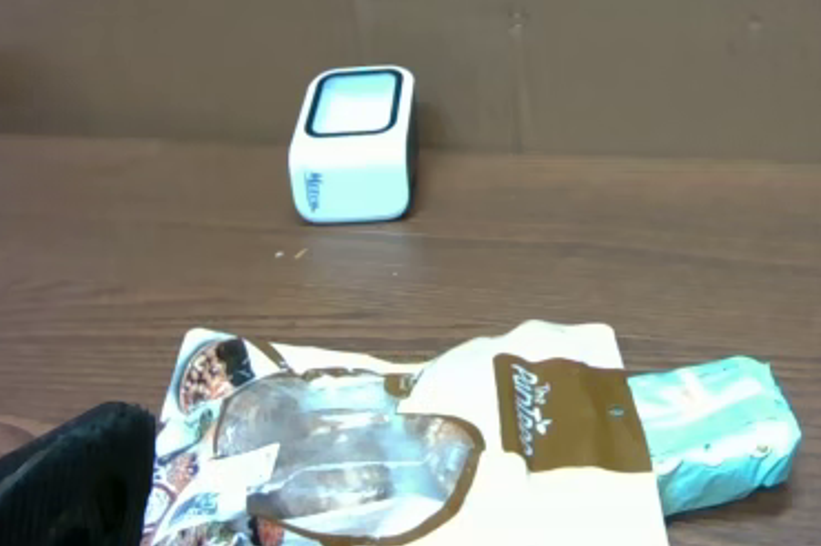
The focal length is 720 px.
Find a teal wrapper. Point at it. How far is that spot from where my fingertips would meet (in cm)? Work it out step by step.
Where the fingertips would meet: pixel (500, 444), depth ≈ 9.5 cm
Teal wrapper: pixel (713, 407), depth ≈ 31.5 cm
Forward = object depth − fingertip depth = 31.5 − 9.5 = 22.0 cm
Right of the fingertips ≈ 9.3 cm
Down from the fingertips ≈ 6.5 cm
Distance = √(forward² + right² + down²) = √(22.0² + 9.3² + 6.5²) = 24.8 cm
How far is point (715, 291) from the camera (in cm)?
44.0
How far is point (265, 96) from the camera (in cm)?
71.2
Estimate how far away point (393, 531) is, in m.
0.281
